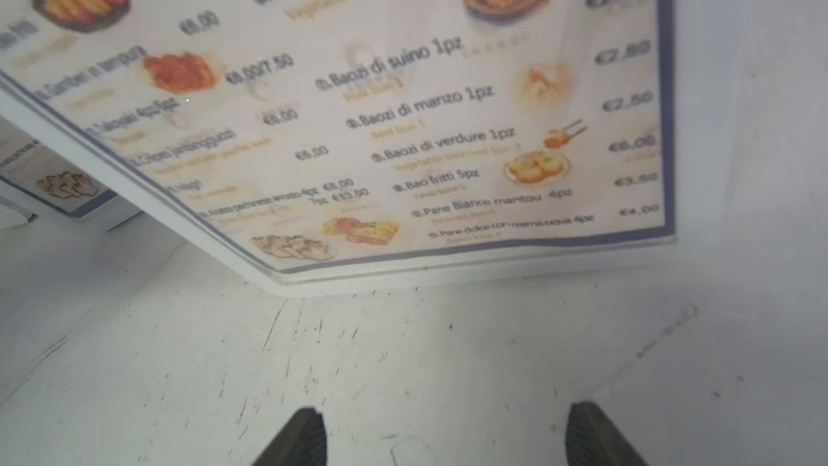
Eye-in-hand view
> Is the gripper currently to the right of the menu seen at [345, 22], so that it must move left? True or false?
True
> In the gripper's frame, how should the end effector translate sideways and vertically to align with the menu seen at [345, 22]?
Left 2.0 cm and up 7.8 cm
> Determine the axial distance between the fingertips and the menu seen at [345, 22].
About 2.7 cm
